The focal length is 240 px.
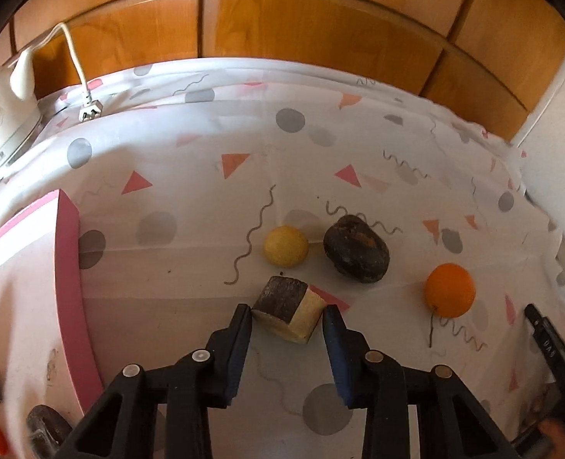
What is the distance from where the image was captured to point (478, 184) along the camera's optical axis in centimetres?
22.4

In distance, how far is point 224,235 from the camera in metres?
0.151

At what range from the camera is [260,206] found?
0.169 m

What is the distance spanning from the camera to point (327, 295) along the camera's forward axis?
13.9 cm

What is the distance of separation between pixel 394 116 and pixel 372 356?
0.920 ft

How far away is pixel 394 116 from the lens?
249 mm

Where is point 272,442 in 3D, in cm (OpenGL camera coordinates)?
(-0.6, -10.8, -8.5)

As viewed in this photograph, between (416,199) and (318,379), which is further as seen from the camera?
(416,199)

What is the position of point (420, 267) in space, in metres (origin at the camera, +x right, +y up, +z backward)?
(0.109, -0.028, -0.163)

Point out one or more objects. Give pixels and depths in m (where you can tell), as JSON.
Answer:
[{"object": "small yellow fruit", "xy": [286, 245], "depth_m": 0.134}, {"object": "orange", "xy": [449, 291], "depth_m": 0.125}, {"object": "white kettle", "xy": [2, 106]}, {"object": "dark brown fruit", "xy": [356, 249], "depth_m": 0.133}, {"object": "pink-rimmed tray", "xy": [70, 288]}]

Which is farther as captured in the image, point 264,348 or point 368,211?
point 368,211

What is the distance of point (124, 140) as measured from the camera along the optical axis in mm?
178

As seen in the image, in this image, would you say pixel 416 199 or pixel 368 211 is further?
pixel 416 199

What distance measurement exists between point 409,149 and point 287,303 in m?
0.242

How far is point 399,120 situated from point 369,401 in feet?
0.975

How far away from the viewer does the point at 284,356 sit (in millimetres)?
114

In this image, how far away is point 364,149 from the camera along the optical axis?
0.234 m

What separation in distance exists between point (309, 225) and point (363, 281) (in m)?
0.055
